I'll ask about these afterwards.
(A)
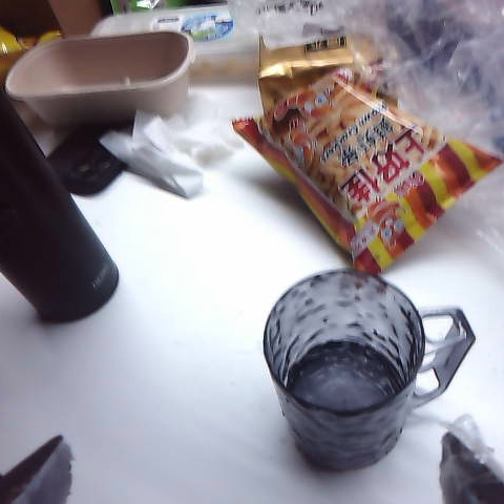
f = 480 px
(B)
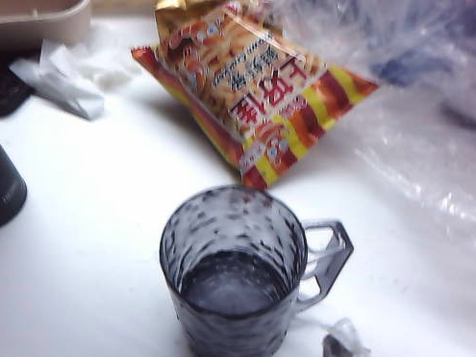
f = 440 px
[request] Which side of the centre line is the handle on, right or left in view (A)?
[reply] right
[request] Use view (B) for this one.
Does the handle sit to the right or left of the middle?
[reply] right
